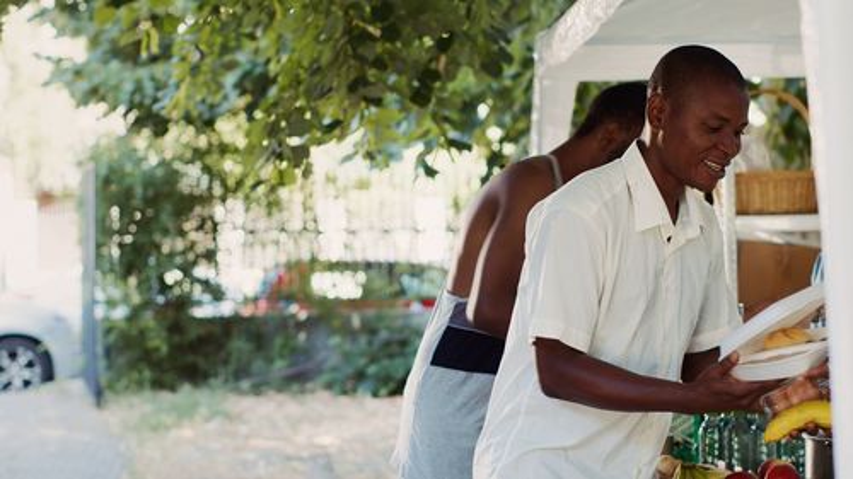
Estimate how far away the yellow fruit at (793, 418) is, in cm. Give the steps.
Endpoints: (765, 428), (831, 412)
Physical size ≈ 11.1 cm
Size in the image = sqrt((831 - 765)^2 + (428 - 412)^2) = 68 px
Focal length ≈ 1500 px
Distance = focal length * physical size / size in the image = 1500 * 11.1 / 68 = 244.9 cm
